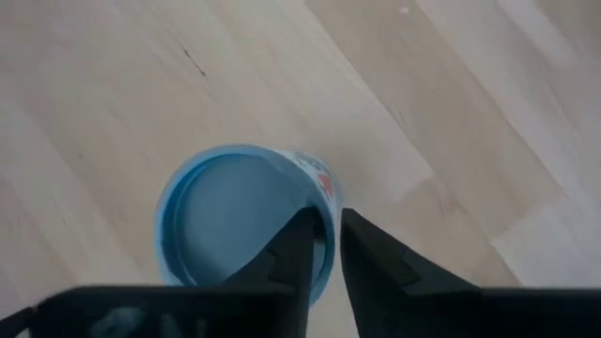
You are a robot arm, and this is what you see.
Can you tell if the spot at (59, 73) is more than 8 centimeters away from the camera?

Yes.

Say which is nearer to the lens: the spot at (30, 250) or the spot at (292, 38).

The spot at (292, 38).

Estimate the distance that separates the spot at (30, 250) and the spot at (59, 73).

Roughly 12.3 centimeters.

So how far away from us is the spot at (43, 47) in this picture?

Roughly 19.7 centimeters.

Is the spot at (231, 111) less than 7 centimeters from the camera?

No.

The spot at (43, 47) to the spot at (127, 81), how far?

Roughly 6.6 centimeters.

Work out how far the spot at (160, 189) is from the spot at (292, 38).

Roughly 12.2 centimeters.

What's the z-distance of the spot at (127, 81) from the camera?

Roughly 18.9 centimeters.

